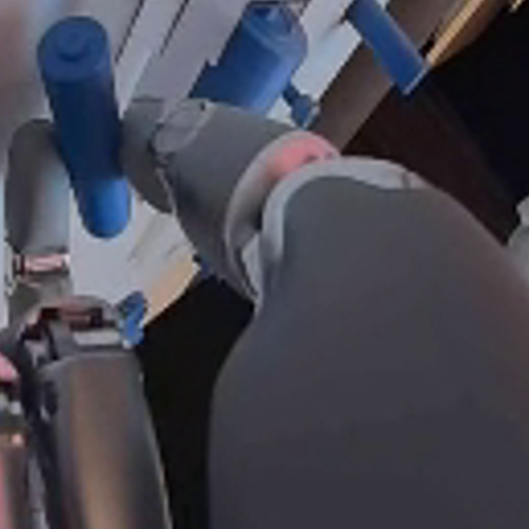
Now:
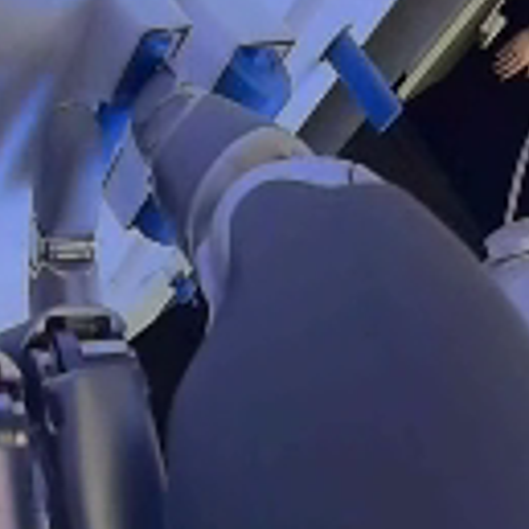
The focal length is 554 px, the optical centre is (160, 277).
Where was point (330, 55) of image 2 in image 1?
[351, 15]
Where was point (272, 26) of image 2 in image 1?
out of view
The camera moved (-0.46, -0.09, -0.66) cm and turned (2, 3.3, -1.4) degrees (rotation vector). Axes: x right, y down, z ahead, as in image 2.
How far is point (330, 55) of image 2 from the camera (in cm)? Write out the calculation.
Match in image 1: (351, 15)
Lens distortion: too large to triangulate
Depth by eye ≈ 24.1 cm
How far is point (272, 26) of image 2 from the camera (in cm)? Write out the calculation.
Match in image 1: out of view, so can't triangulate
Depth by eye ≈ 15.0 cm
